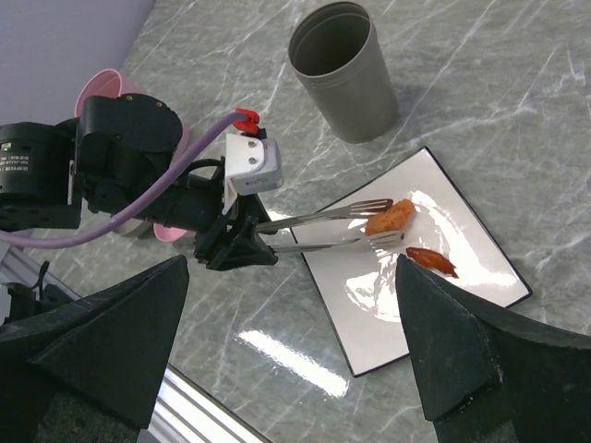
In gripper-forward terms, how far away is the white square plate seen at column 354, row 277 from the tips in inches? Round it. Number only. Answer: 6
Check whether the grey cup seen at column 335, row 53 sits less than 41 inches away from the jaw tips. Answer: Yes
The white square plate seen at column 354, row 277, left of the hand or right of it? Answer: right
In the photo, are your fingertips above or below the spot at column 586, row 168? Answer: Below
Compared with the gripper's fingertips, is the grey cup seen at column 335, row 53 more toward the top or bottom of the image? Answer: Top
